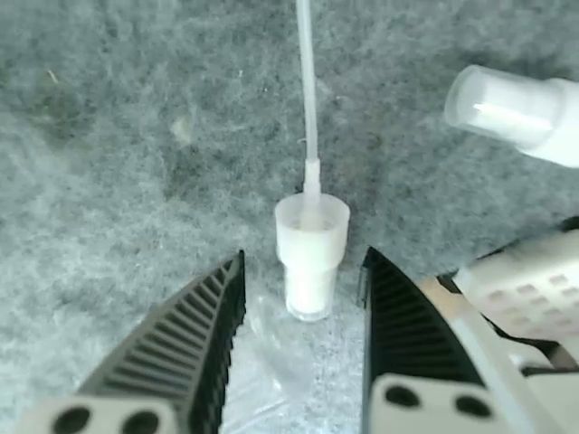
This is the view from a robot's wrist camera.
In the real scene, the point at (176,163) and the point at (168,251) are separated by four centimetres, point to point.
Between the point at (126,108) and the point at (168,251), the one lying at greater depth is the point at (168,251).
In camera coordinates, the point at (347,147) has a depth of thirteen centimetres.
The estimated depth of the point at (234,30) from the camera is eleven centimetres.
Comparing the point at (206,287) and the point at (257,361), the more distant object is the point at (257,361).
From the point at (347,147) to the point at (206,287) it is six centimetres.
